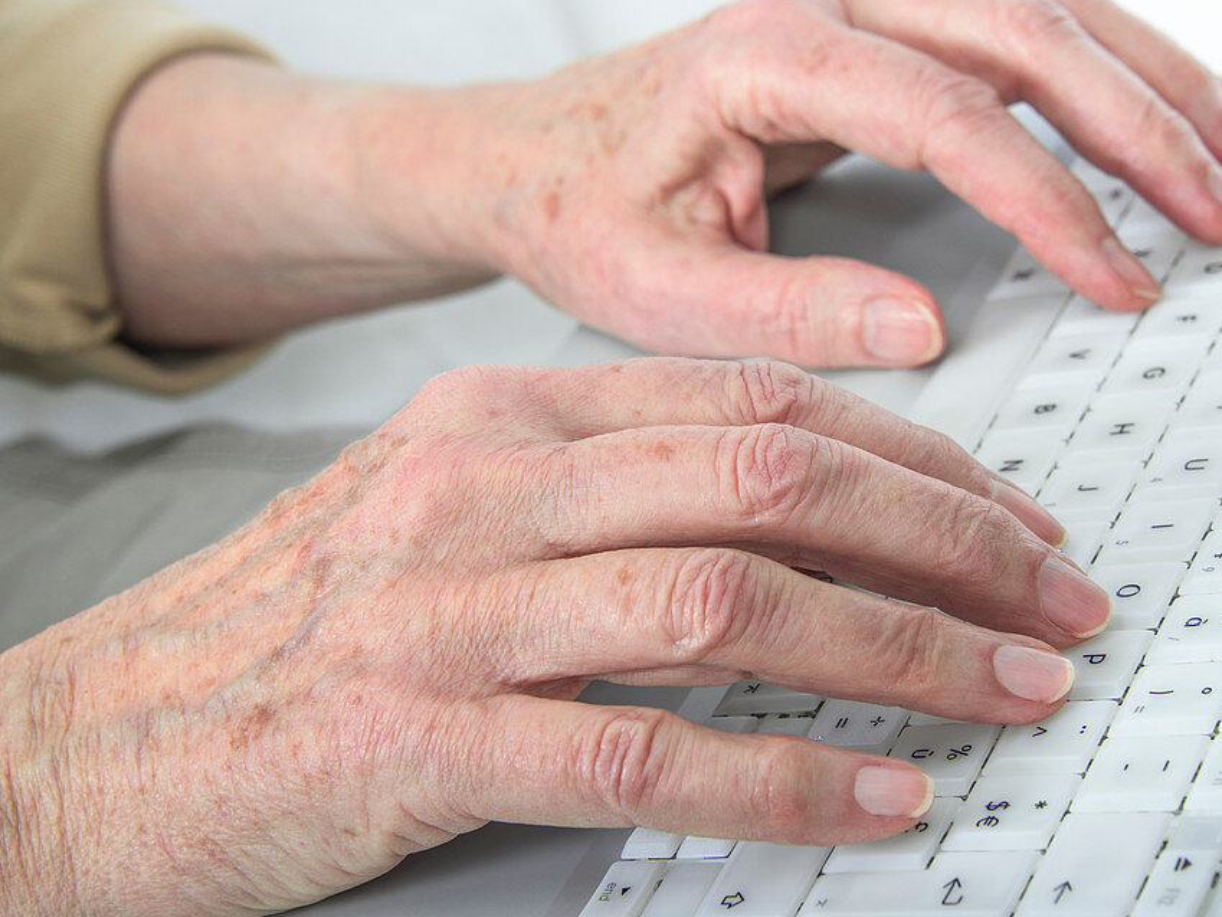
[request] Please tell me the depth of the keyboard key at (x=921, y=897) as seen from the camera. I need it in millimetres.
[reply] 302 mm.
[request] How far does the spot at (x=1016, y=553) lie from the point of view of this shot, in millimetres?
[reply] 333 mm.
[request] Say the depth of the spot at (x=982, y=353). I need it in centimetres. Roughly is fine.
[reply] 41 cm.
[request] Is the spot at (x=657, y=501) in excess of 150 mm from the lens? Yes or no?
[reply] Yes.
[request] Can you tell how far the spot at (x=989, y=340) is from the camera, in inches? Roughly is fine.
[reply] 16 in.
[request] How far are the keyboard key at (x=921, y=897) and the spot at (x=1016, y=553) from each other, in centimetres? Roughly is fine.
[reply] 6 cm.
